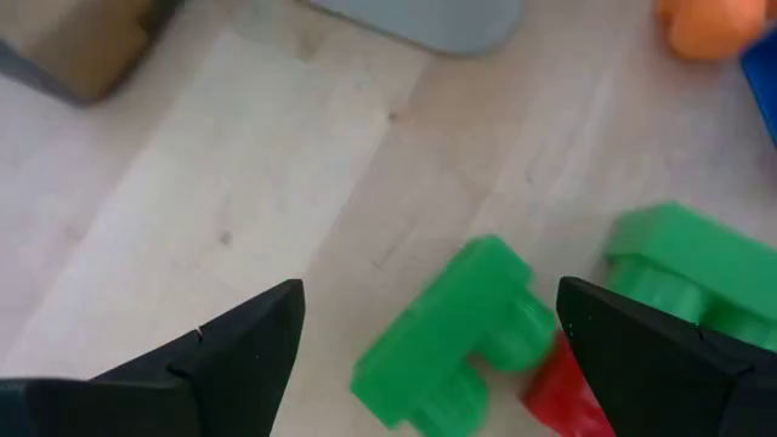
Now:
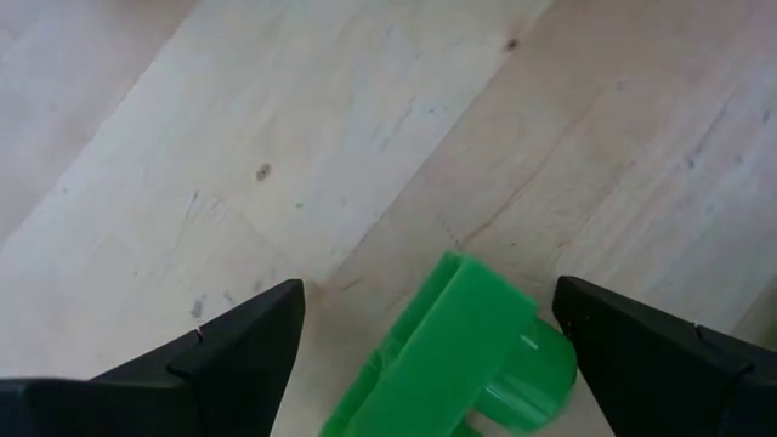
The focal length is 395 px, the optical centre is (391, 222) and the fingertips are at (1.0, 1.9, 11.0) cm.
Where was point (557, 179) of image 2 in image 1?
[442, 207]
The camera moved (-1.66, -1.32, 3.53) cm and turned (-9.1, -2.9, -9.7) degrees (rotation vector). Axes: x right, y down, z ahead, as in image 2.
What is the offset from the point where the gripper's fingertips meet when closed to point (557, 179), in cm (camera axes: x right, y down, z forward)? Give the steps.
Same point in image 1: (442, 207)
Lens distortion: small
Without the rotation = (442, 207) rotated by (9.1, 2.9, 9.7) degrees = (471, 154)
Shift in x = 471 − 557 = -86 px
Pixels from centre = 471 − 391 = 80 px
Depth = (focal length × move right − pixels from centre × move ahead) ÷ shift = (395 × (-1.66) − 80 × 3.53) ÷ (-86) = (-655.7 − 282.4) ÷ (-86) = -938.1 ÷ (-86) = 10.9 cm
Right of the camera = (x − centre x) × depth ÷ focal length = (557 − 391) × 10.9 ÷ 395 = 4.6 cm
Down from the camera = (y − centre y) × depth ÷ focal length = (179 − 222) × 10.9 ÷ 395 = -1.2 cm
Offset = (right, down, depth) − fingertips = (4.6, -1.2, 10.9) − (1.0, 1.9, 11.0) = (3.6, -3.1, -0.1) cm
Between the fingers? no
